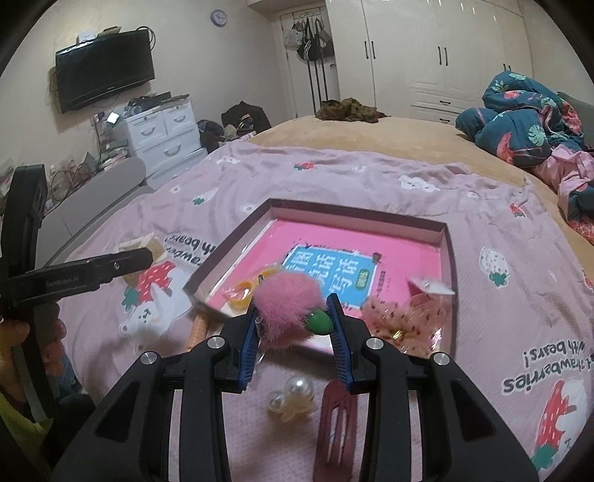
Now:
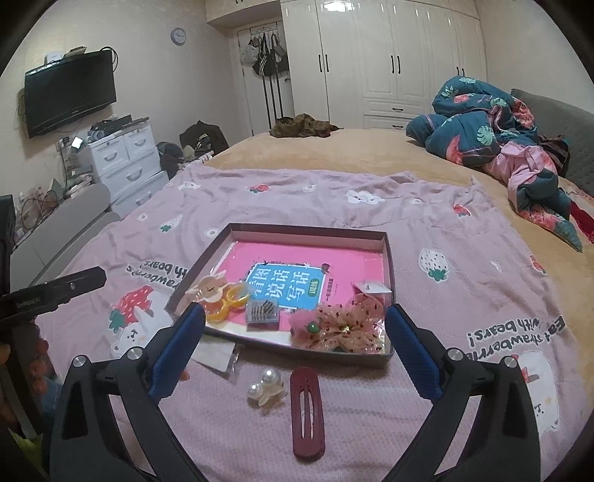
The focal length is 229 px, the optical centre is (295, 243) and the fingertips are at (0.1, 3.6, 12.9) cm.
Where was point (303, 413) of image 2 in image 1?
[333, 433]
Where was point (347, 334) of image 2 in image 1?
[399, 341]
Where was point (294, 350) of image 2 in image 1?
[333, 357]
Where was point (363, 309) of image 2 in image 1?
[423, 313]
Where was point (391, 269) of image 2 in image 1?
[453, 267]
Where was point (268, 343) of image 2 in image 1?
[302, 345]
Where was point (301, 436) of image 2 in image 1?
[326, 461]
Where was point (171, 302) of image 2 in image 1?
[192, 281]
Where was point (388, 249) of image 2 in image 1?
[448, 242]
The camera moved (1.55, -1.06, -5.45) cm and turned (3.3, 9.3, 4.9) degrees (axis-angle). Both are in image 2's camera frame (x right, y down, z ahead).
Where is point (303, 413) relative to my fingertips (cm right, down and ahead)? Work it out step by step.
Match in image 1: (333, 433)
Lens distortion: too large to triangulate
Depth ≈ 19.3 cm
Right of the camera ≈ 0.9 cm
Down from the camera ≈ 18.0 cm
Offset = (right, down, depth) - fingertips = (0.9, 18.0, 19.3) - (0.1, 3.6, 12.9) = (0.8, 14.4, 6.4) cm
If I closed now, would that point be between the fingertips? no
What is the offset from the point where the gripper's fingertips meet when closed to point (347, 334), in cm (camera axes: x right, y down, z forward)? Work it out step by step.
Match in image 1: (399, 341)
Lens distortion: too large to triangulate
Depth ≈ 24.6 cm
Right of the camera ≈ 6.1 cm
Down from the camera ≈ 10.6 cm
Offset = (right, down, depth) - fingertips = (6.1, 10.6, 24.6) - (0.1, 3.6, 12.9) = (6.0, 7.0, 11.7) cm
If I closed now, would that point be between the fingertips? no
